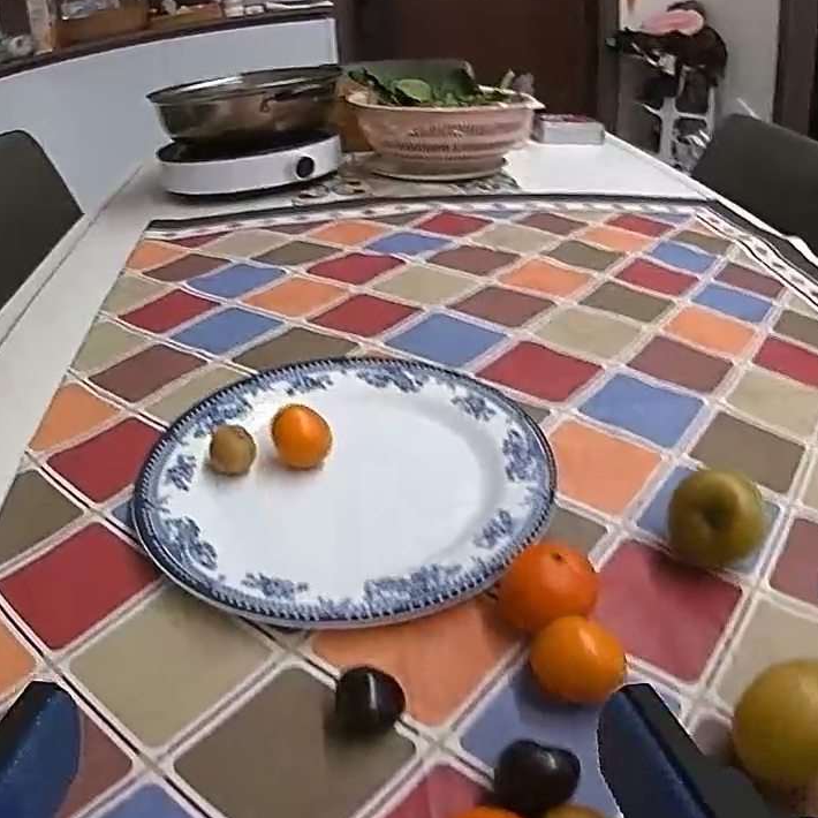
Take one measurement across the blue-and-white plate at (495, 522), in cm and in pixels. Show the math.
Actual size ≈ 21.5 cm
Edge pixels: (130, 493), (555, 493)
Size in pixels = 555 − 130 = 425 px
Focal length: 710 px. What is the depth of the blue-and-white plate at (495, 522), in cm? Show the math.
Depth = focal length × actual size / size in pixels = 710 × 21.5 / 425 = 35.9 cm
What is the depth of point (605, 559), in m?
0.317
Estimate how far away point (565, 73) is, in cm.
210.2
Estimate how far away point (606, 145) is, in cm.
104.1
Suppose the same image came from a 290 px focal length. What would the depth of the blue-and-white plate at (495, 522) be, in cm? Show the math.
Depth = focal length × actual size / size in pixels = 290 × 21.5 / 425 = 14.7 cm
